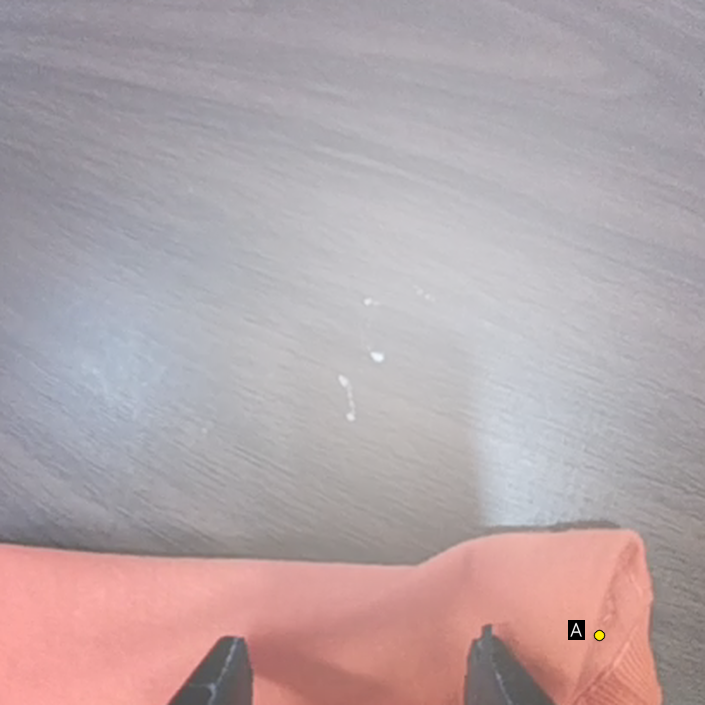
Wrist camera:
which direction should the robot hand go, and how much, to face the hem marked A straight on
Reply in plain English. Move the gripper 1.6 in right and 0.4 in up.
